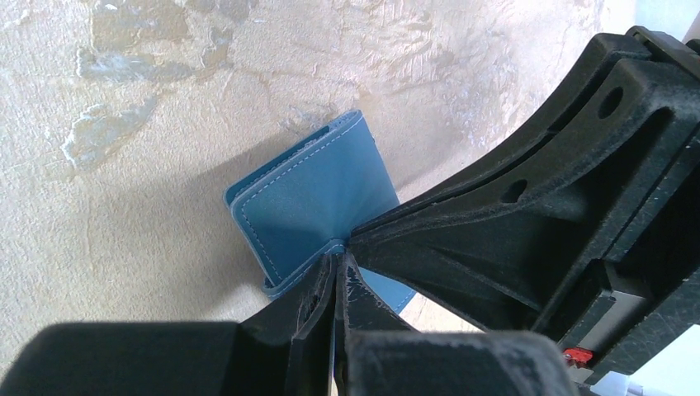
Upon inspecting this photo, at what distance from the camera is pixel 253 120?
0.14 m

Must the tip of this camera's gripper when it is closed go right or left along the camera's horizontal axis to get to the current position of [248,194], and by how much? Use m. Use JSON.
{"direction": "left", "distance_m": 0.031}

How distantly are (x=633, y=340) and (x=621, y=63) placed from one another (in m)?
0.07

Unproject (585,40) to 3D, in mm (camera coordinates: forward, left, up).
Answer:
(344, -226, 158)

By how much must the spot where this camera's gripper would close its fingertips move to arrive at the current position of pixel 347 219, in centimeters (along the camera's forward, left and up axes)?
(1.2, -0.4, 1.7)

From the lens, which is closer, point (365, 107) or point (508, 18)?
point (365, 107)

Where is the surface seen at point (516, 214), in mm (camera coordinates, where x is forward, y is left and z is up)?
(112, -51, -4)

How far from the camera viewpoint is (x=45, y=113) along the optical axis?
10.4 cm

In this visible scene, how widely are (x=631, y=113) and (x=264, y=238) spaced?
0.381 ft

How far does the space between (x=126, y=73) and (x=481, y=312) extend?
0.15 meters

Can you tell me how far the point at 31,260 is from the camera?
0.348 ft

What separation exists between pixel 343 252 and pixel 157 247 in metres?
0.07

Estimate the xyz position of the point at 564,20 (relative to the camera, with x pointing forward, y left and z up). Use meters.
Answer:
(0.309, -0.184, 0.160)

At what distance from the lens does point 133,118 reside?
0.386 feet

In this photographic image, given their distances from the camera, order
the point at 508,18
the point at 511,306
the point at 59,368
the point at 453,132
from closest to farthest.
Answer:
the point at 59,368 < the point at 511,306 < the point at 453,132 < the point at 508,18

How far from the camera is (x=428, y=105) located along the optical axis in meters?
0.21

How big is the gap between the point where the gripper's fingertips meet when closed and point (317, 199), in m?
0.03

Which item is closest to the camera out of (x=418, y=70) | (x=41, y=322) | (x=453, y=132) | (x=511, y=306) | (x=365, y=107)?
(x=41, y=322)

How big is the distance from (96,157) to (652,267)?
167mm

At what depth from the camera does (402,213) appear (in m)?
0.14

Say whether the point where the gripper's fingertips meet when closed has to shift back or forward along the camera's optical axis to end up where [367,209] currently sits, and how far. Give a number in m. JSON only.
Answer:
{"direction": "forward", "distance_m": 0.019}

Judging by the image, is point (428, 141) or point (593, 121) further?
point (428, 141)

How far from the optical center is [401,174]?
0.665ft

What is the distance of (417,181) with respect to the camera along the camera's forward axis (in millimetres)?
213

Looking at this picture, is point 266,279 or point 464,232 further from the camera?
point 266,279

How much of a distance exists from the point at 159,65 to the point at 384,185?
0.343ft

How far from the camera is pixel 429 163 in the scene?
21.7 centimetres
